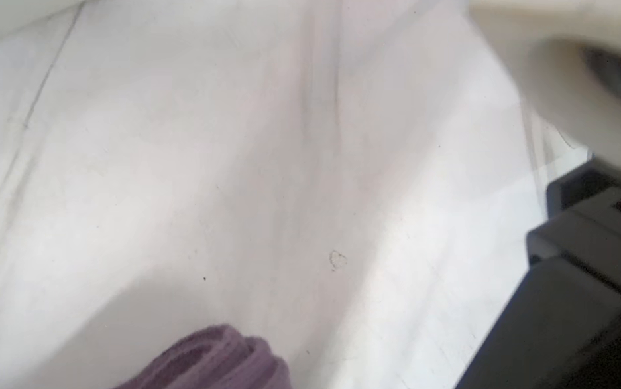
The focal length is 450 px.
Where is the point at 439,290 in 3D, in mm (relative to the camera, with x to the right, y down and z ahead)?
(64, 48, 250)

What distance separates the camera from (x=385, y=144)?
0.264 m

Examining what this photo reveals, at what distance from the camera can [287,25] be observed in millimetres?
236

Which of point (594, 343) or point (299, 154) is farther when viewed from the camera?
point (299, 154)

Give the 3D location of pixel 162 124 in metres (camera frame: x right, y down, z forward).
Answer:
(-0.053, -0.023, 0.154)

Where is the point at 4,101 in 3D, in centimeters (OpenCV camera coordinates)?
(-8.7, -2.5, 11.4)

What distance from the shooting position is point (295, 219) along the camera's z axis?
187 mm

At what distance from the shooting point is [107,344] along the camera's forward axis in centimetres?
11.2

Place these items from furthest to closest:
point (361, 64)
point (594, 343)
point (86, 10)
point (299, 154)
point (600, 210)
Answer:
1. point (361, 64)
2. point (299, 154)
3. point (86, 10)
4. point (600, 210)
5. point (594, 343)

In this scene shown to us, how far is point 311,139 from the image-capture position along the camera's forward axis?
0.215 meters

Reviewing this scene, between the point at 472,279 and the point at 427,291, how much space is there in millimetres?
53

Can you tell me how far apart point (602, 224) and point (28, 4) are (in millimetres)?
154

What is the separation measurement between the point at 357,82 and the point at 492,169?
0.484ft

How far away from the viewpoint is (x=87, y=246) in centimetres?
11.7

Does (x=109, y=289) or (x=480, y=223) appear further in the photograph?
(x=480, y=223)

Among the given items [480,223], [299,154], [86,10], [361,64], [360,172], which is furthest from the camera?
[480,223]

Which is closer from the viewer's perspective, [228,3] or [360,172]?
[228,3]

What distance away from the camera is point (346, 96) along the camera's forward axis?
0.252 m

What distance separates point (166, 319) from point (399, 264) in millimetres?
134

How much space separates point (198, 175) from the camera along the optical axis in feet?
0.516

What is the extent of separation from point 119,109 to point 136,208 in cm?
3.3

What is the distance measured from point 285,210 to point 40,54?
10.3cm

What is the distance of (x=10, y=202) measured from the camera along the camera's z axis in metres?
0.106
